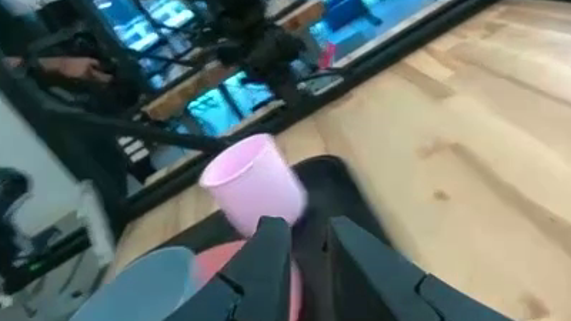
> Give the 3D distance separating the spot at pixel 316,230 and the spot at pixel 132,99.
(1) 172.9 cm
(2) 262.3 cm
1
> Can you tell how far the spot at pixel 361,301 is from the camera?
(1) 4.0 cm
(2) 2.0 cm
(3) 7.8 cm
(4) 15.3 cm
3
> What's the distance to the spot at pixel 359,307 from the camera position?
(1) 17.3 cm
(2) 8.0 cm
2
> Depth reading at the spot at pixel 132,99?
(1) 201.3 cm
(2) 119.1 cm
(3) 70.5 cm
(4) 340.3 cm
1
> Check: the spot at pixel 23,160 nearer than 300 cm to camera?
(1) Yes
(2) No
2
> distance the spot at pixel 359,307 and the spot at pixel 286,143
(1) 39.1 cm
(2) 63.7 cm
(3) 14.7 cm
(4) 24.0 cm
2
